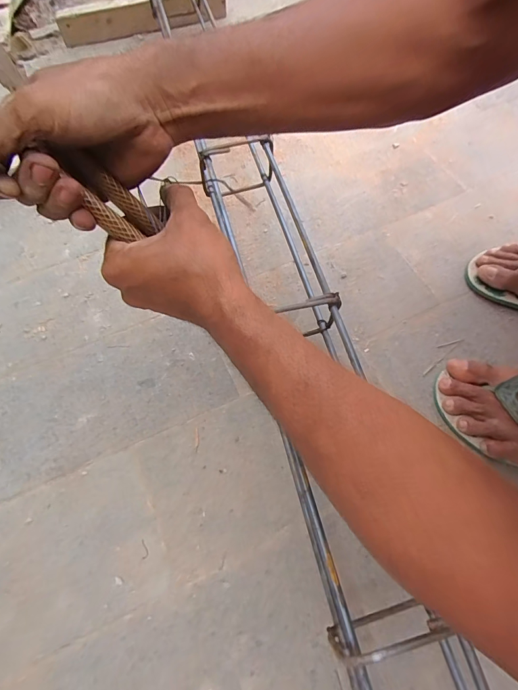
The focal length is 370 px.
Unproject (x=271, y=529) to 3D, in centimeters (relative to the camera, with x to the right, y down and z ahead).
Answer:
(1.2, 19.3, 39.1)

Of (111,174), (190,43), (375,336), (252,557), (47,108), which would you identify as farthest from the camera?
(375,336)

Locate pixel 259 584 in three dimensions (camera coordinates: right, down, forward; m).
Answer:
(0.000, 0.236, 0.370)

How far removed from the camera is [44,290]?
1.685 feet

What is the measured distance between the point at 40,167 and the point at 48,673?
435 mm

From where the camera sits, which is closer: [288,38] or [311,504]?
[288,38]

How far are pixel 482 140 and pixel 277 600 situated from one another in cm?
74.5

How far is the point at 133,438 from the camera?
1.406 feet

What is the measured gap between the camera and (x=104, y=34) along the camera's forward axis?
78.0cm

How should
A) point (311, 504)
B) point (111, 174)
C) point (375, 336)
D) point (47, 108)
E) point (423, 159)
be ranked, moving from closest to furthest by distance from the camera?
1. point (47, 108)
2. point (111, 174)
3. point (311, 504)
4. point (375, 336)
5. point (423, 159)

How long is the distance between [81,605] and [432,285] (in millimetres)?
558

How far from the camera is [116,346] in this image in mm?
478

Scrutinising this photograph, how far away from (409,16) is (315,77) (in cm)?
7.0

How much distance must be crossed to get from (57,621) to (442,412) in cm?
45.6

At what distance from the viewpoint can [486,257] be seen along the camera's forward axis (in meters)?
0.511

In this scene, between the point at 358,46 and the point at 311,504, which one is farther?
the point at 311,504

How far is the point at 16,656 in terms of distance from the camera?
344mm

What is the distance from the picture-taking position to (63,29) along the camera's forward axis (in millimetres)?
746

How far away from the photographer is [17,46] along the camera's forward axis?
79.4cm

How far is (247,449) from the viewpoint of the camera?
425 mm

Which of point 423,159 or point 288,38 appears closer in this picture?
point 288,38

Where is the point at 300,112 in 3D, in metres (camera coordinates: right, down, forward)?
(0.030, -0.171, 0.263)

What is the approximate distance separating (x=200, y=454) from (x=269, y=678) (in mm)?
206
